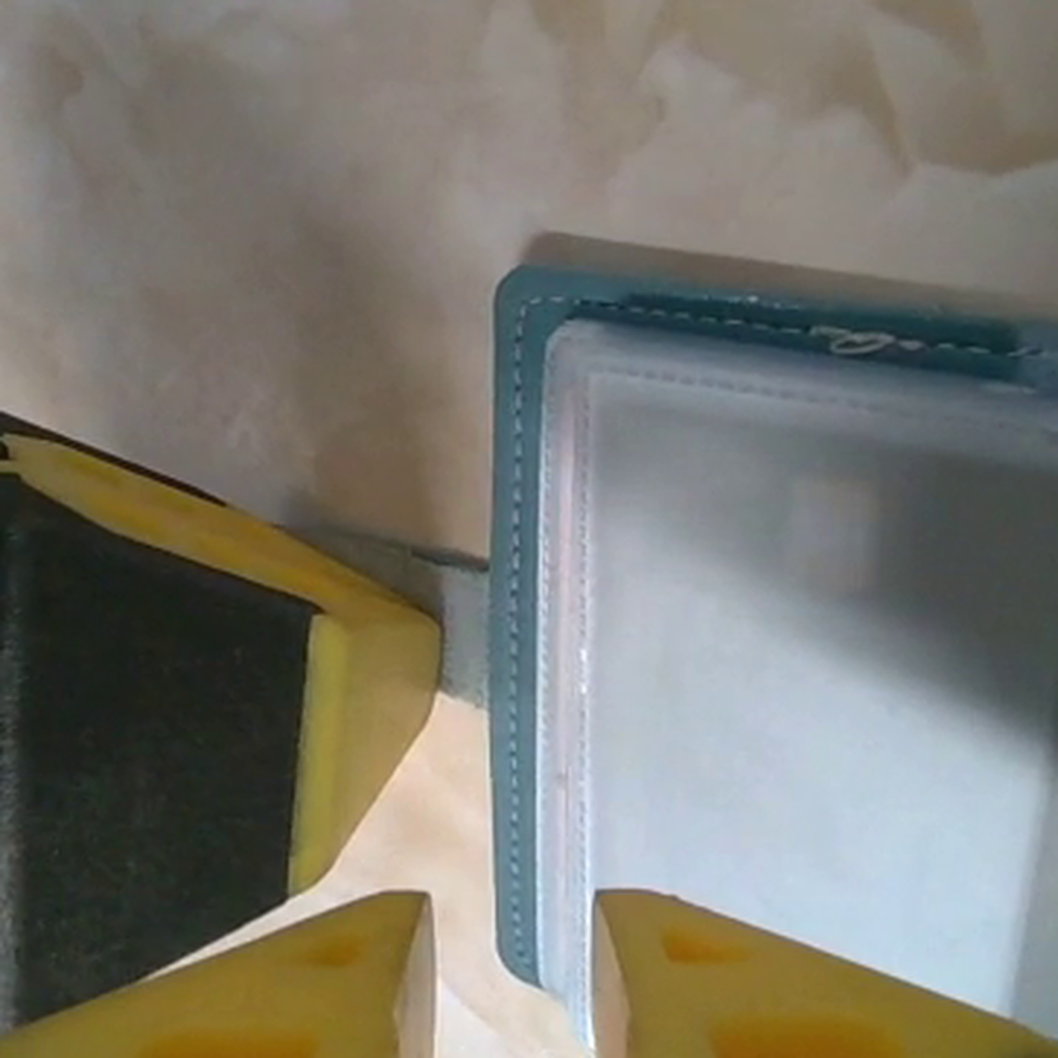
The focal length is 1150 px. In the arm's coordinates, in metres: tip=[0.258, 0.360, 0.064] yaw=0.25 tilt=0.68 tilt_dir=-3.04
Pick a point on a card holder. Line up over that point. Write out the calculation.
Card holder: at (878, 598)
Where the gripper would land: (750, 733)
Error right in the image ~ 0.012 m
Error up in the image ~ 0.020 m
Image right, in the arm's axes = (cos(yaw), sin(yaw)) = (cos(0.25), sin(0.25)) = (0.969, 0.247)
Image up, in the arm's axes = (-sin(yaw), cos(yaw)) = (-0.247, 0.969)
Move = error right * image right + error up * image up = 0.012 * (0.969, 0.247) + 0.020 * (-0.247, 0.969) = (0.007, 0.022) m
New position = tip + move = (0.258, 0.360) + (0.007, 0.022) = (0.265, 0.382) m
Length of the move = sqrt(0.007**2 + 0.022**2) = 0.023 m
Lined up to begin with (within 0.02 m)? 0.023 >= 0.02, so no
